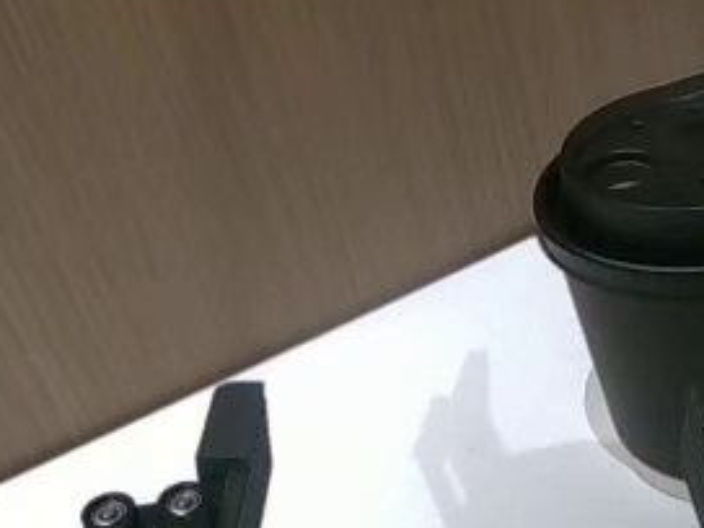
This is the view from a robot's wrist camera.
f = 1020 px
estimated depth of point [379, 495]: 34 cm.
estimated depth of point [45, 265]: 37 cm.
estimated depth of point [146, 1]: 35 cm.
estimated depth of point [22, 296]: 38 cm.
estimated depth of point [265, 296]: 41 cm.
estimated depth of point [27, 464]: 41 cm.
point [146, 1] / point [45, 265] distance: 10 cm.
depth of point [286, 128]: 39 cm.
